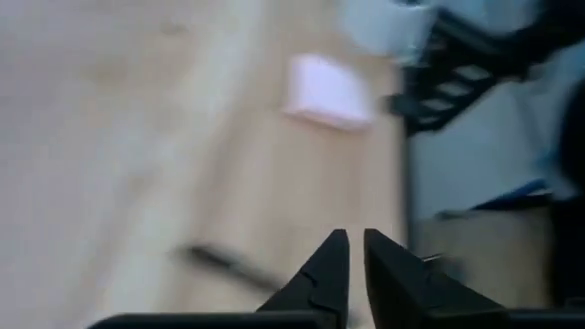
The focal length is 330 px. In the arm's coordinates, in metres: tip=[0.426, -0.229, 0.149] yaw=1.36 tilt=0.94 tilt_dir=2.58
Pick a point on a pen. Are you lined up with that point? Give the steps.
Pen: pixel (225, 269)
Spot straight below the gripper: (246, 304)
Offset right in the picture: about -0.017 m
Offset up in the picture: about 0.023 m
Picture right, in the arm's axes = (cos(yaw), sin(yaw)) = (cos(1.36), sin(1.36)) = (0.209, 0.978)
Picture up, in the arm's axes = (-sin(yaw), cos(yaw)) = (-0.978, 0.209)
Move = offset right * picture right + offset up * picture up = -0.017 * (0.209, 0.978) + 0.023 * (-0.978, 0.209) = (-0.026, -0.012) m
Target = tip + move = (0.426, -0.229) + (-0.026, -0.012) = (0.400, -0.241) m
Length of the move = sqrt((-0.026)^2 + (-0.012)^2) = 0.029 m
Lined up (within 0.02 m)? 0.029 >= 0.02, so no
